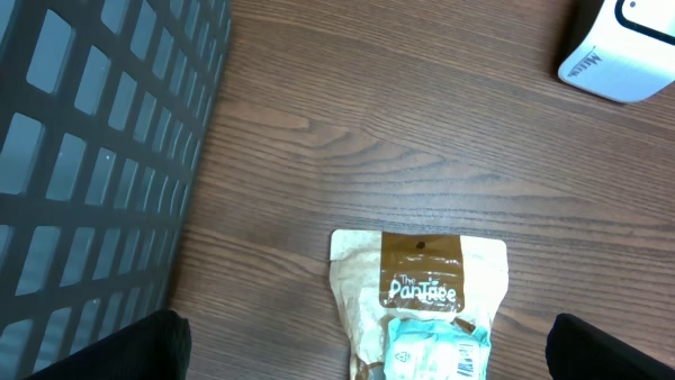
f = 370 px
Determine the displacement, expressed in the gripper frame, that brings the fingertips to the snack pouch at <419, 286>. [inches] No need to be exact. 2 inches right, 5 inches down and 7 inches forward
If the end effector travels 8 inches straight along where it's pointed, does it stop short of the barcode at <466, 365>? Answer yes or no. No
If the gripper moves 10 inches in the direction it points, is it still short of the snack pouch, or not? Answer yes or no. No
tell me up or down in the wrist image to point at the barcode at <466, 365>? Down
